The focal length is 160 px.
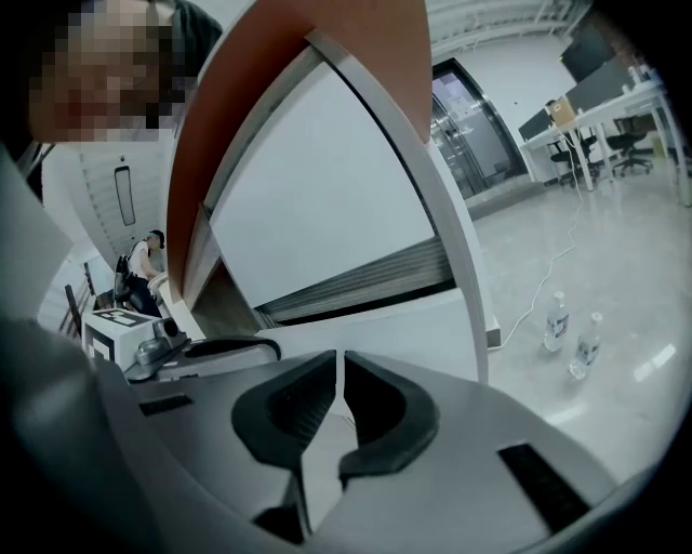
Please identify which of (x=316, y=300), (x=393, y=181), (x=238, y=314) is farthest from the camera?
(x=238, y=314)

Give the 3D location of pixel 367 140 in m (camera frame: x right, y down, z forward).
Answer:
(0.010, -0.064, 0.065)

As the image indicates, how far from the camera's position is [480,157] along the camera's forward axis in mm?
1827

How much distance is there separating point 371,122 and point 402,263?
0.078 meters

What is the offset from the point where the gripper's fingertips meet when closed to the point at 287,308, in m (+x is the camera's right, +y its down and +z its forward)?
(-0.056, -0.015, 0.063)

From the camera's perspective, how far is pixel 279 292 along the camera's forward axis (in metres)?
0.140

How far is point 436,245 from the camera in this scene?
0.273ft

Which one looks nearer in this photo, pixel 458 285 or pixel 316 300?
pixel 458 285

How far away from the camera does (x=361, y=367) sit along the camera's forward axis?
0.271ft

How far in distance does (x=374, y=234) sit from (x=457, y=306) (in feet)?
0.204

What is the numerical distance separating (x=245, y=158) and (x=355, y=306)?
0.485 ft

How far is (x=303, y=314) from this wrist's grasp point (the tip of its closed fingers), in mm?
69

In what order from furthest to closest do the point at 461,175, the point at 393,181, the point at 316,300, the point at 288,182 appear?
the point at 461,175
the point at 316,300
the point at 288,182
the point at 393,181

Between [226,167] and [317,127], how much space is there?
0.115 m

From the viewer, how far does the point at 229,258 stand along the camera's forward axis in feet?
0.531

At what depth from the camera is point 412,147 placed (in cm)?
5.9

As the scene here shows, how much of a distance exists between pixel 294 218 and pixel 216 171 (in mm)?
128

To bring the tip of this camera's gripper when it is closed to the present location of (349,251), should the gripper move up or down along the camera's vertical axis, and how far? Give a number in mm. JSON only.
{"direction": "up", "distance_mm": 66}

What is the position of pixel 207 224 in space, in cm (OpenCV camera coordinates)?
(-17.4, -6.2, 16.5)

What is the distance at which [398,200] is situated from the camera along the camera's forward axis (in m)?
0.071

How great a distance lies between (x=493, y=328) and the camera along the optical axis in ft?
1.398

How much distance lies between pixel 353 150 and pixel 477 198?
315.1 cm

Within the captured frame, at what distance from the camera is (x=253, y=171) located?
0.102m

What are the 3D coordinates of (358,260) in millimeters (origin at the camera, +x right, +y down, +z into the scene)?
(8, -8, 93)

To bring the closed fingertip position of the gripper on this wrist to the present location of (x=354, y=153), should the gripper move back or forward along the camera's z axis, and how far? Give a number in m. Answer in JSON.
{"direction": "back", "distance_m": 0.036}

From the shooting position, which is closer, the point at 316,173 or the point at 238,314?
the point at 316,173
